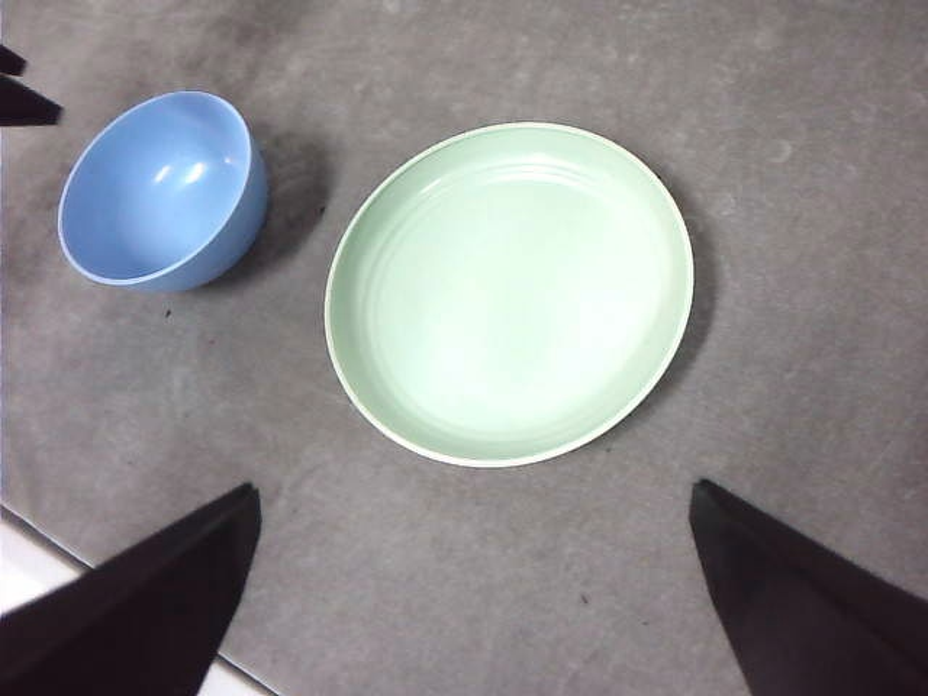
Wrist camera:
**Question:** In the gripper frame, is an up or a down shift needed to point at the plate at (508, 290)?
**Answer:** Down.

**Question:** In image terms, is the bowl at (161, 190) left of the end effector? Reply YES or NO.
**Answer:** YES.

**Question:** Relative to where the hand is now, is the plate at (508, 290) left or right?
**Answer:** Right.

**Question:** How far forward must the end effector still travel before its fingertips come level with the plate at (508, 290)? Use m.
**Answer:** 0.252 metres.

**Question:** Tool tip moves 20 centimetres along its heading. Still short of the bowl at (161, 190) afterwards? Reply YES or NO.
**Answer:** YES.

